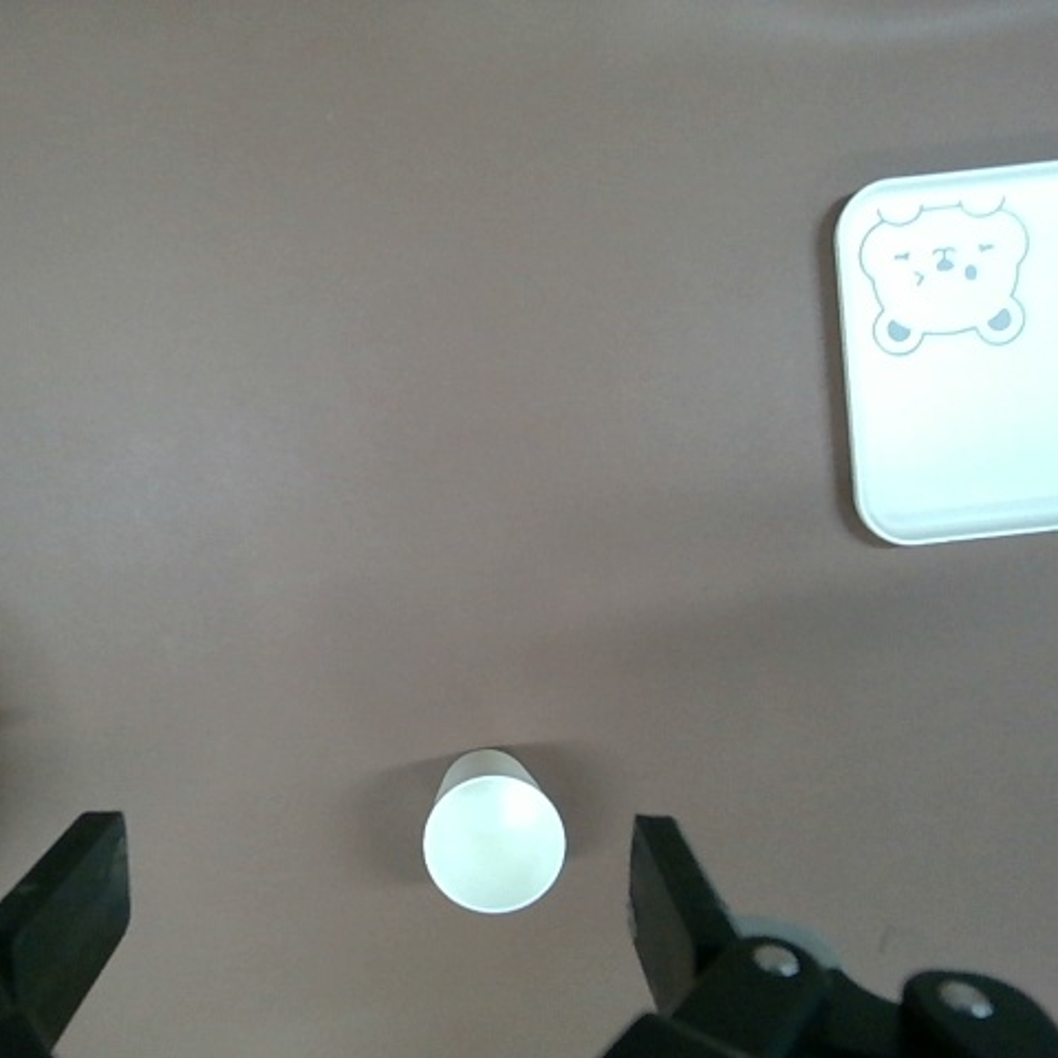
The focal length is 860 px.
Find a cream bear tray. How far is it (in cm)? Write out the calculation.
Location: (986, 276)
Opposite edges: (979, 171), (1010, 531)
Apparent size = sqrt((1010 - 979)^2 + (531 - 171)^2) = 361 px
Real size: about 22.0 cm
Distance from the camera = focal length * real size / apparent size = 860 * 22.0 / 361 = 52.4 cm
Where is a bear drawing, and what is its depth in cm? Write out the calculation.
Location: (942, 265)
Opposite edges: (873, 284), (1016, 271)
Apparent size = sqrt((1016 - 873)^2 + (284 - 271)^2) = 144 px
Real size: about 8.8 cm
Distance from the camera = focal length * real size / apparent size = 860 * 8.8 / 144 = 52.6 cm
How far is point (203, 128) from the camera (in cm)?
52.4
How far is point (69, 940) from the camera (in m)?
0.127
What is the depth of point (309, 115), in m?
0.522
